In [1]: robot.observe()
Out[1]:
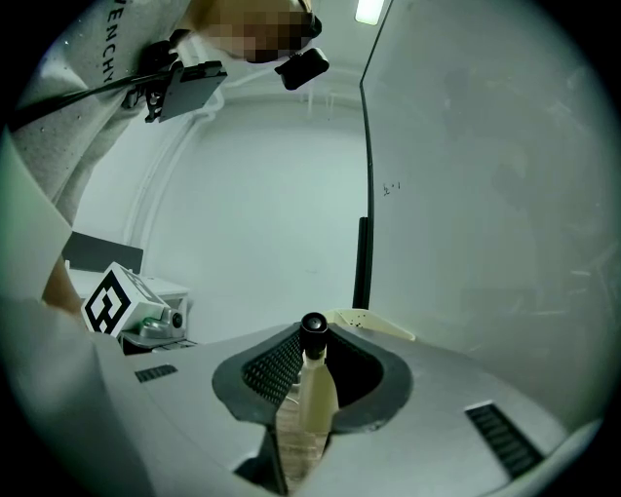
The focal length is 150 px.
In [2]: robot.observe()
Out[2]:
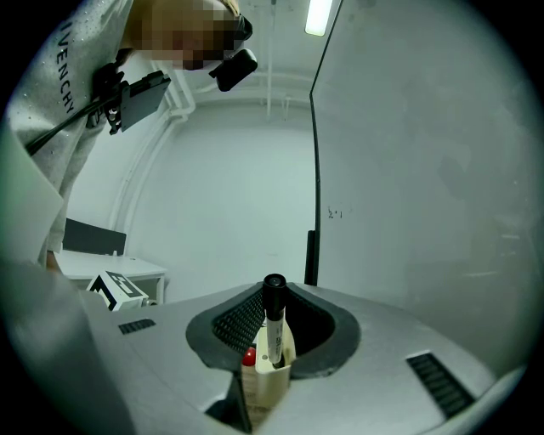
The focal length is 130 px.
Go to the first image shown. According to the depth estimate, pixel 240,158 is 5 feet from the camera.
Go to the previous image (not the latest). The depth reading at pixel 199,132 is 5 feet.
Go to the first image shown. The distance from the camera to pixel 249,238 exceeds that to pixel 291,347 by 4 feet.
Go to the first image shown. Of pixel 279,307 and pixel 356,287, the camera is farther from pixel 279,307.
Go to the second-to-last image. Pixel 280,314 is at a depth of 4 feet.
